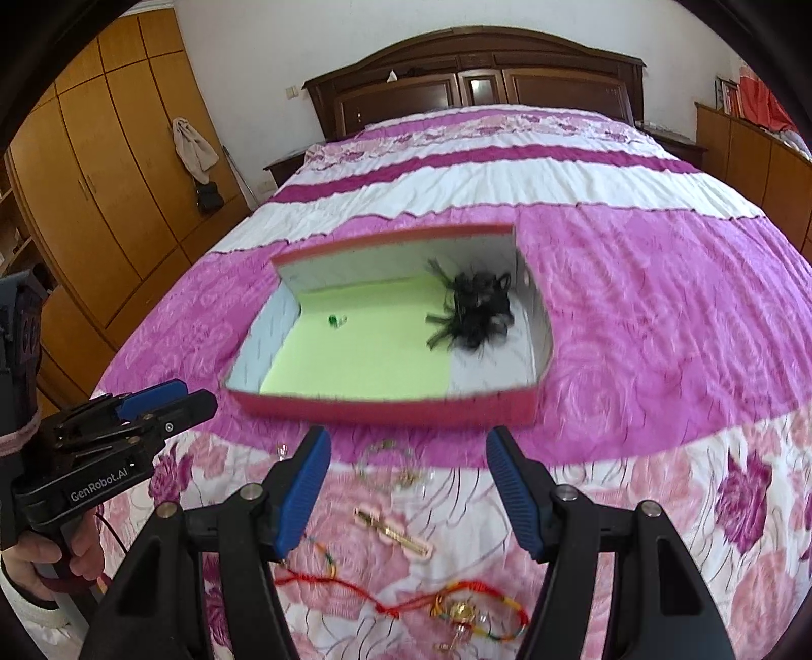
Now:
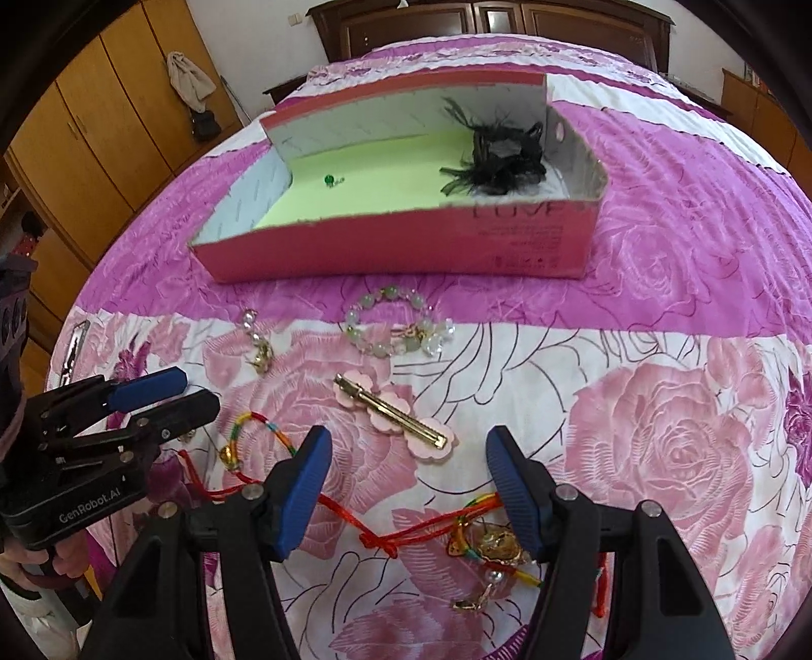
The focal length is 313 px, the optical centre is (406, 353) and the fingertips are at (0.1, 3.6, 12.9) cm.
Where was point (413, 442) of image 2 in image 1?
[407, 550]
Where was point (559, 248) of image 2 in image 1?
[510, 412]
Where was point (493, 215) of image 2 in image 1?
[458, 403]
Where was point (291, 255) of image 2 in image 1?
[312, 413]
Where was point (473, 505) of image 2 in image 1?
[445, 588]
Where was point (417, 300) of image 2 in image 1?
[409, 452]
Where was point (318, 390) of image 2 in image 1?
[341, 515]
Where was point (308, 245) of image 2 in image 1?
[326, 410]
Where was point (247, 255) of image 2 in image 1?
[276, 406]
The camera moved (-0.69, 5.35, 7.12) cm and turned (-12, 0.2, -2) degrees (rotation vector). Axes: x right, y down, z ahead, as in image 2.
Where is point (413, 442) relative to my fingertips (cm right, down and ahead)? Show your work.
Match in image 1: (407, 550)
Lens distortion: too large to triangulate
Depth ≈ 12.9 cm
Right of the camera = (x - centre x) · depth / focal length = (413 - 406) · 12.9 / 313 = 0.3 cm
Down from the camera = (y - centre y) · depth / focal length = (442 - 353) · 12.9 / 313 = 3.7 cm
From the fingertips = (right, down, depth) - fingertips = (0.3, 3.7, 12.9) - (0.1, 3.6, 12.9) = (0.2, 0.1, 0.0) cm
Is that point where the fingertips would close? yes
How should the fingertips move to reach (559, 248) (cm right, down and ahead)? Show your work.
Match in image 1: (510, 412)
Lens distortion: too large to triangulate
Depth ≈ 13.6 cm
Right of the camera ≈ 7.6 cm
Down from the camera ≈ -5.3 cm
From the fingertips = (right, down, depth) - fingertips = (7.6, -5.3, 13.6) - (0.1, 3.6, 12.9) = (7.5, -8.9, 0.7) cm
Is that point where the fingertips would close? no
